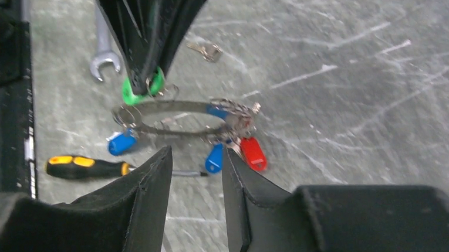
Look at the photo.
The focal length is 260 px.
Suppose the image is rotated so its left edge becomes the top edge. Would the red tag at (252,152) be below or above the green tag at (132,92)? -> below
Sweeping the gripper from the image's right edge toward its left edge, which object does it meet first, the green tag at (132,92) or the red tag at (252,152)? -> the red tag
With focus locked on the green tag at (132,92), does the red tag at (252,152) sit in front of the focus or behind the focus? -> behind the focus
If a waterline drawn on the image rose steadily from its bottom edge, which of the green tag at (132,92) or the red tag at (252,152) would it reach first? -> the red tag
